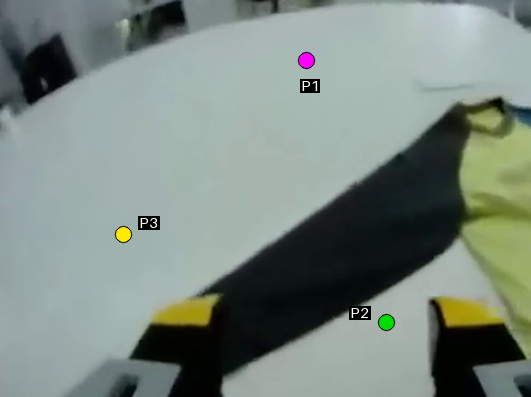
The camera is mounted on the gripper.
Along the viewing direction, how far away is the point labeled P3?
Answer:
~36.7 cm.
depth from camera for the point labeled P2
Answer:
~23.6 cm.
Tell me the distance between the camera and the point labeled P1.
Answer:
~57.1 cm.
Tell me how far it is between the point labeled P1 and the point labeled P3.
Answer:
~49.3 cm.
